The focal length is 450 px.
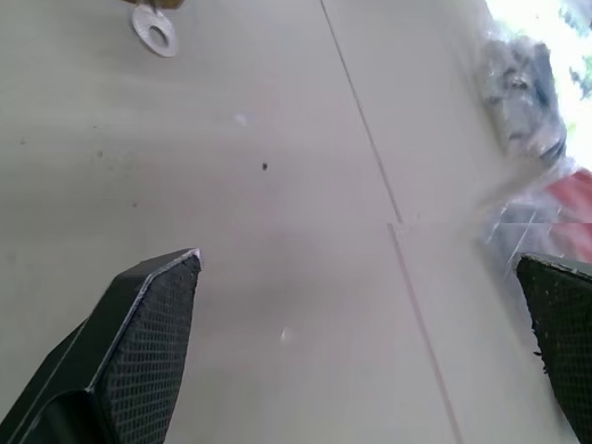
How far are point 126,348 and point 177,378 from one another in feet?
0.08

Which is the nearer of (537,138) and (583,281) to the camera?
(583,281)

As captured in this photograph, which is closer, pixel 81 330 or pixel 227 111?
pixel 81 330

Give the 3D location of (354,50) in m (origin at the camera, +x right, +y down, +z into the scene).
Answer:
(0.041, -0.120, 0.319)

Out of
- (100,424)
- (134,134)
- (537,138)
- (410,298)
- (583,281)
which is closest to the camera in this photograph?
(100,424)

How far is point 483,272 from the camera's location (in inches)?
12.20

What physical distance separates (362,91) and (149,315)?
0.26 metres

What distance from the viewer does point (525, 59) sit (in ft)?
1.32

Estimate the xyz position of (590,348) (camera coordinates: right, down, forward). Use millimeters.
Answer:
(47, 21, 73)

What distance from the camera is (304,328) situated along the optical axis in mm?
178

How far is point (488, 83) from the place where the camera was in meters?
0.41

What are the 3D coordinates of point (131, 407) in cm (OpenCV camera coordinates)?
(-2.4, 2.7, 6.3)

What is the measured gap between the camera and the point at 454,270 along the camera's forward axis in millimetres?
284

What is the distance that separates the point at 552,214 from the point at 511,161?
9.5 centimetres

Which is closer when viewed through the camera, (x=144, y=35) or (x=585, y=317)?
(x=585, y=317)

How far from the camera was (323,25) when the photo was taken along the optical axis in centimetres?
30.7

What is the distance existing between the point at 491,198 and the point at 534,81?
12.9 centimetres

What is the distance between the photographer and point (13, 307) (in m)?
0.12

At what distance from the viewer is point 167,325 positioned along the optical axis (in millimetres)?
79

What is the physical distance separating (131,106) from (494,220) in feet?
0.80

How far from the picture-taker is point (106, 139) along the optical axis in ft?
0.52

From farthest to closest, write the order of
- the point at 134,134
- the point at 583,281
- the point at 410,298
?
the point at 410,298 > the point at 134,134 > the point at 583,281

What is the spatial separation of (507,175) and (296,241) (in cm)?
24.5
